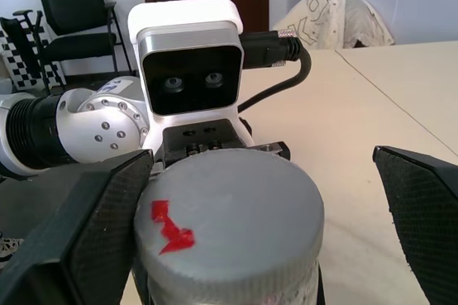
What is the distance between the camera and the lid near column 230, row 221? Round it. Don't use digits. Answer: Eight centimetres
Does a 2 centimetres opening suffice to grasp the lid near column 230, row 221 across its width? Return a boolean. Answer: False
